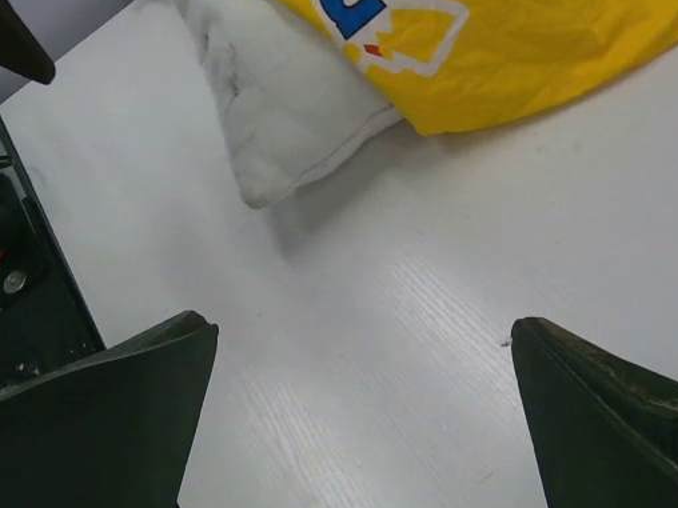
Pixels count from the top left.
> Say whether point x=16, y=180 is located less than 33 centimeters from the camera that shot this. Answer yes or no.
no
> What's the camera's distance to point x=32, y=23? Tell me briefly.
78 centimeters from the camera.
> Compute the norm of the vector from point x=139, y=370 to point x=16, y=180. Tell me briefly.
Around 69 centimeters.
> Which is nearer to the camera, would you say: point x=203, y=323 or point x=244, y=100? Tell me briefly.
Point x=203, y=323 sits closer.
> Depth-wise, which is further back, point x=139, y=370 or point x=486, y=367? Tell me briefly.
Point x=486, y=367 is the more distant one.
